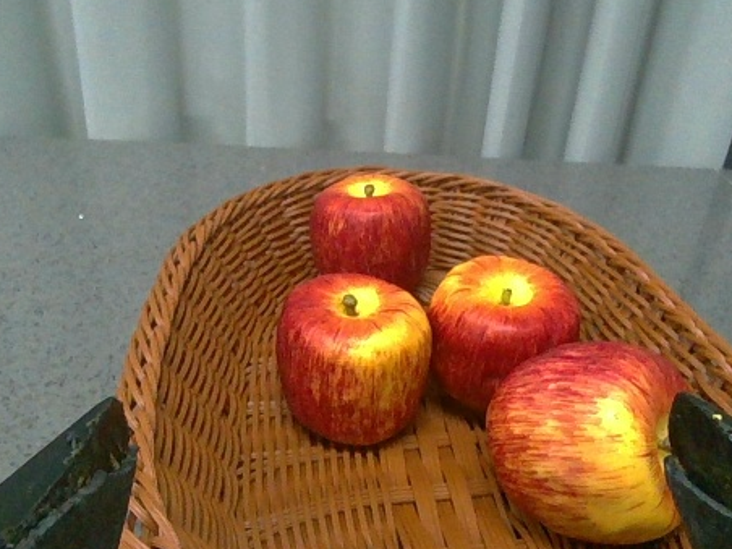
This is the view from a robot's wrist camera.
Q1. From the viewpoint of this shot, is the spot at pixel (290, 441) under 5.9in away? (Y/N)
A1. N

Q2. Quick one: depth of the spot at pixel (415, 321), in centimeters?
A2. 27.6cm

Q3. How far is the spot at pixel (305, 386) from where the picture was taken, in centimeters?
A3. 26.9cm

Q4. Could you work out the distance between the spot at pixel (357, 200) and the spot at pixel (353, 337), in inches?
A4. 4.4in

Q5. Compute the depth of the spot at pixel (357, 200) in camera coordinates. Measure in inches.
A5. 13.9in

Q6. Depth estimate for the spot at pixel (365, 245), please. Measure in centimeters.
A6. 34.6cm

